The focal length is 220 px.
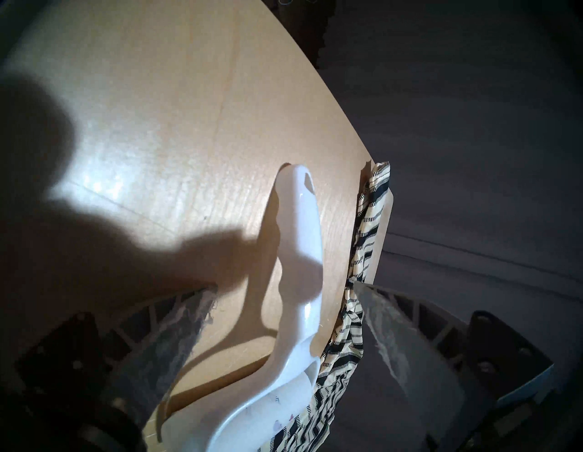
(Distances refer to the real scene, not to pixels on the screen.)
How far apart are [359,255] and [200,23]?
0.919ft

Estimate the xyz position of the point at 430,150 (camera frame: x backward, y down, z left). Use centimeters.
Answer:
(-91.5, -33.2, -63.3)

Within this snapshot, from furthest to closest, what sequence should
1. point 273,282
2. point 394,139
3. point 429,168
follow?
1. point 394,139
2. point 429,168
3. point 273,282

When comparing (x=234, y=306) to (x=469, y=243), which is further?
(x=469, y=243)

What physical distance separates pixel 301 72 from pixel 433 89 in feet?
3.824

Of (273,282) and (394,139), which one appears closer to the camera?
(273,282)

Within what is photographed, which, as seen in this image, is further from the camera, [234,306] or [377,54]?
[377,54]

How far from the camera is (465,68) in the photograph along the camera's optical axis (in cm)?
83.6

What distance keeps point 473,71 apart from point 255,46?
1.303 metres

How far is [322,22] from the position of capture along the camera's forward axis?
1.258 meters

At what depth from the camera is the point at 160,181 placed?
85 mm

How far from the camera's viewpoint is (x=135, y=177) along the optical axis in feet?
0.252

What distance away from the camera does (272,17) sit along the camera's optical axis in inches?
4.22

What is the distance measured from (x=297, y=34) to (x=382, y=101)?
628 mm

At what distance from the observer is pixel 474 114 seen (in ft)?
2.680

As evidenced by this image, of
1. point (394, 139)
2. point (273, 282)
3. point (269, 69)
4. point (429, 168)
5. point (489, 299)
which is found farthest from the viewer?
point (394, 139)

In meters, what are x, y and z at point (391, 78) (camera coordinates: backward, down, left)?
(-1.032, -0.749, -0.530)

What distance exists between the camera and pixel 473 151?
0.817 metres

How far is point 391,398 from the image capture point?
2.900 feet

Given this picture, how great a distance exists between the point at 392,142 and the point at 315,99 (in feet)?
3.346

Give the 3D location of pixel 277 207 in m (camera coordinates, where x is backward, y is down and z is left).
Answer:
(-0.148, -0.012, 0.007)

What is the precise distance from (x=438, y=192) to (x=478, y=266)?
34.4cm

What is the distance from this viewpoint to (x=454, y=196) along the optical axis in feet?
2.791
